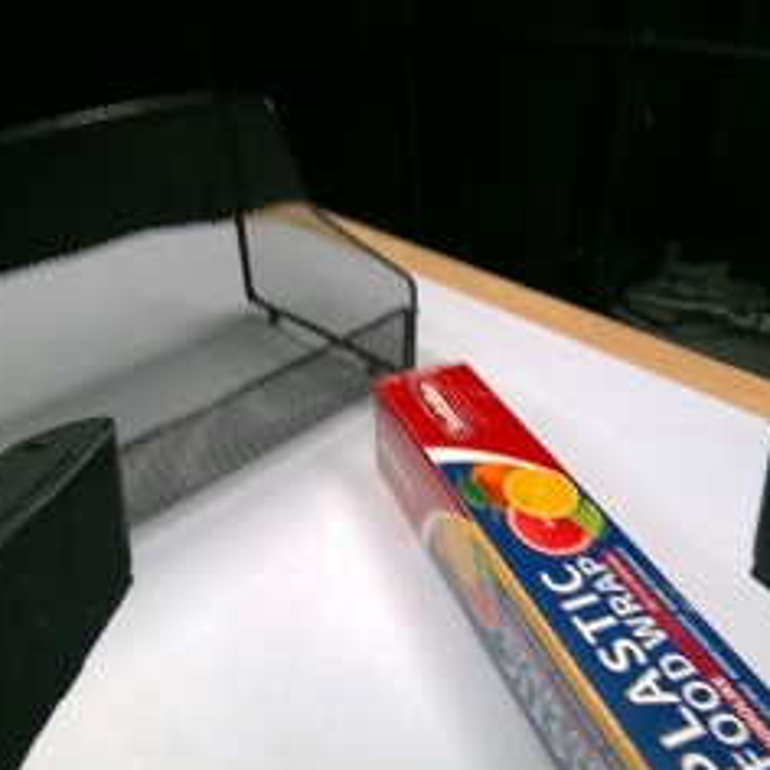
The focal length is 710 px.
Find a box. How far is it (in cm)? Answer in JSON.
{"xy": [647, 706], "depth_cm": 21.1}
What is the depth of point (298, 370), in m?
0.373
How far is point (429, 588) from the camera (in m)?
0.320
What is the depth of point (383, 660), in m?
0.290
